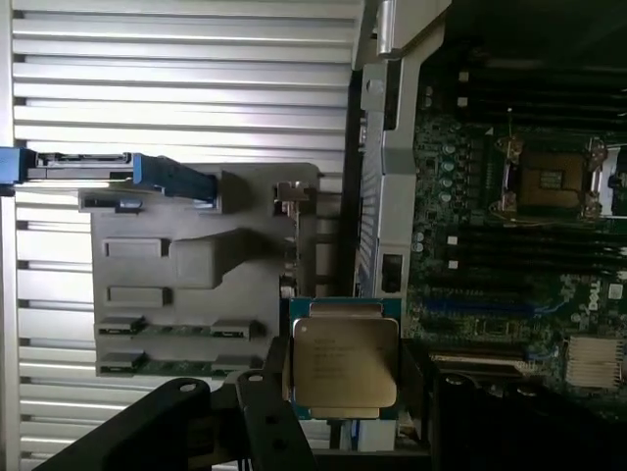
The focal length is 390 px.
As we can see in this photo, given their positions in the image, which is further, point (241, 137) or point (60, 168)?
point (241, 137)

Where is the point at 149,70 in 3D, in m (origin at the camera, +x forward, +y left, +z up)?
(0.362, 0.155, 0.161)

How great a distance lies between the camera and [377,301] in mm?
149

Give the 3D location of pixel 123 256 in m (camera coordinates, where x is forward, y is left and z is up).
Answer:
(0.361, 0.178, -0.015)

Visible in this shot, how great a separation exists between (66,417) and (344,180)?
37.0cm

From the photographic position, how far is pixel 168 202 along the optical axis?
36.3 cm

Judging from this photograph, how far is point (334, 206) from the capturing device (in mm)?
365

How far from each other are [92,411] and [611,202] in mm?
526

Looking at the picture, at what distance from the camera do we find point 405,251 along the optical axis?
0.640 feet

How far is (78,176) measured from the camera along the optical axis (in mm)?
213

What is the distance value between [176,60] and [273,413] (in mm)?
364

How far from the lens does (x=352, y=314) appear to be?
0.471 ft

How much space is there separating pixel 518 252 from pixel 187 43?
0.36 metres

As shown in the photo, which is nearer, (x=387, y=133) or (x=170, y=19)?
(x=387, y=133)

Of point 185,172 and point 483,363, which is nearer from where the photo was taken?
point 185,172

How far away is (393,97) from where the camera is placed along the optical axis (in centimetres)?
20.5

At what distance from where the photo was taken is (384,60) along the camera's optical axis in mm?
204

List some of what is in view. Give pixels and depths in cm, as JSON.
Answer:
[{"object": "small square silver-topped cpu", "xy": [342, 367], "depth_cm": 14.1}]
